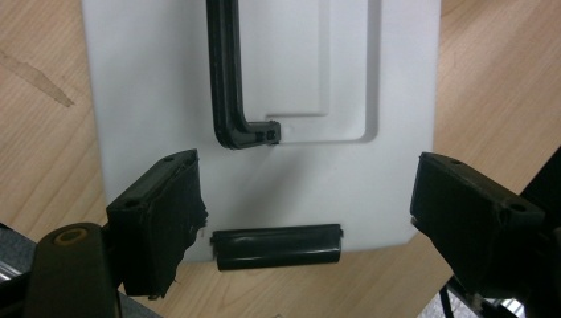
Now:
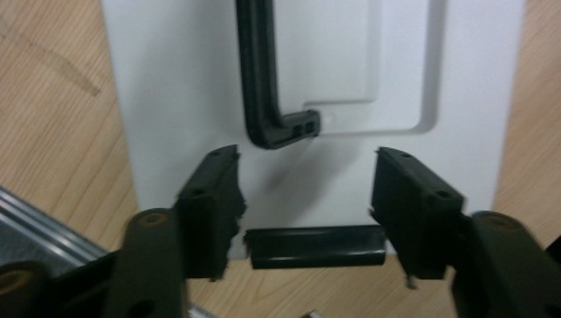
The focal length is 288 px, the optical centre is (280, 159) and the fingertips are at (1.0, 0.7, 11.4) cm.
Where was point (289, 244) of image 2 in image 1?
[253, 244]
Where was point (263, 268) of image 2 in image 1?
[229, 269]
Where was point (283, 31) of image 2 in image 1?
[248, 52]
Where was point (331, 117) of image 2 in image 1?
[290, 128]
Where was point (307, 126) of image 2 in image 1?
[269, 133]
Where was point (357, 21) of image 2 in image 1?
[310, 48]
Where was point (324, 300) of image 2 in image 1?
[287, 304]
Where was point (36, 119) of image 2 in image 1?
[3, 128]
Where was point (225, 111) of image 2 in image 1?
[196, 120]
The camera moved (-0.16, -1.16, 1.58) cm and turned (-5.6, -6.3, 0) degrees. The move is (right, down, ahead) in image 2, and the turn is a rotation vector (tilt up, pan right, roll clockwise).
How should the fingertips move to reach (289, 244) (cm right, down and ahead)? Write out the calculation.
Match in image 1: (253, 244)
Lens distortion: small
Without the rotation = (253, 244) rotated by (5.6, 6.3, 0) degrees = (285, 214)
Shift in y = 214 - 244 = -30 px
Pixels from centre = 214 - 159 = 55 px
Depth = (focal length × move down - pixels from centre × move ahead) / shift = (288 × (-1.16) - 55 × 1.58) / (-30) = (-334.08 - 86.9) / (-30) = -420.98 / (-30) = 14.0 cm
Right of the camera = (x - centre x) × depth / focal length = (289 - 280) × 14.0 / 288 = 0.4 cm
Down from the camera = (y - centre y) × depth / focal length = (244 - 159) × 14.0 / 288 = 4.1 cm
From the fingertips = (right, down, depth) - fingertips = (0.4, 4.1, 14.0) - (1.0, 0.7, 11.4) = (-0.6, 3.4, 2.6) cm
Between the fingers? no
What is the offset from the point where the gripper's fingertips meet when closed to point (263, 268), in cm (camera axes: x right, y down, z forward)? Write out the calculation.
Match in image 1: (229, 269)
Lens distortion: small
Without the rotation = (229, 269) rotated by (5.6, 6.3, 0) degrees = (262, 237)
Shift in y = 237 - 268 = -31 px
Pixels from centre = 237 - 159 = 78 px
Depth = (focal length × move down - pixels from centre × move ahead) / shift = (288 × (-1.16) - 78 × 1.58) / (-31) = (-334.08 - 123.24) / (-31) = -457.32 / (-31) = 14.8 cm
Right of the camera = (x - centre x) × depth / focal length = (263 - 280) × 14.8 / 288 = -0.9 cm
Down from the camera = (y - centre y) × depth / focal length = (268 - 159) × 14.8 / 288 = 5.6 cm
From the fingertips = (right, down, depth) - fingertips = (-0.9, 5.6, 14.8) - (1.0, 0.7, 11.4) = (-1.9, 4.9, 3.4) cm
Between the fingers? no
